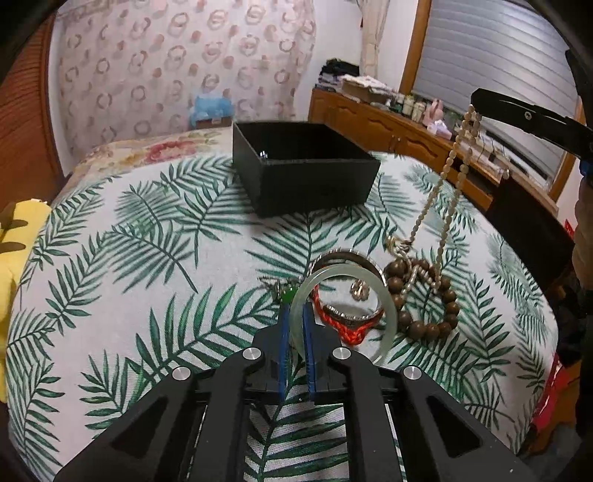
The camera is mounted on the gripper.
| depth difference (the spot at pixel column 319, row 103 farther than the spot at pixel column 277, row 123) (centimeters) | 157.4 |
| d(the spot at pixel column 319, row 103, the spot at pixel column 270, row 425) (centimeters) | 231.1 |
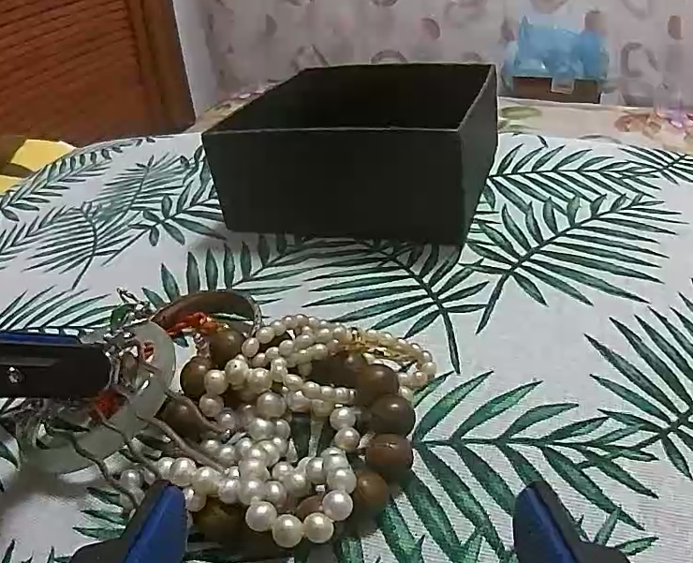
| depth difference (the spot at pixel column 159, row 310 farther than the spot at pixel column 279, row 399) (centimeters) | 8.2 |
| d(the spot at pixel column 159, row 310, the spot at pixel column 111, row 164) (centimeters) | 25.0 |
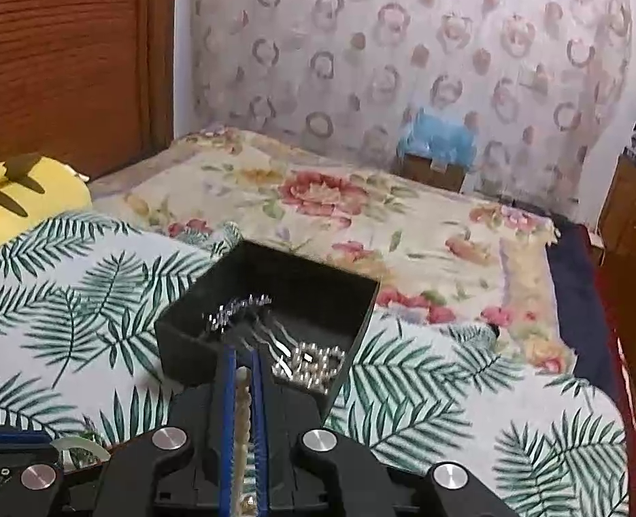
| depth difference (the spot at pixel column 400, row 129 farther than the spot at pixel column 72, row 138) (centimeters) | 102.4 |
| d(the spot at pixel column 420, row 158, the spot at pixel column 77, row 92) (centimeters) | 145.2 |
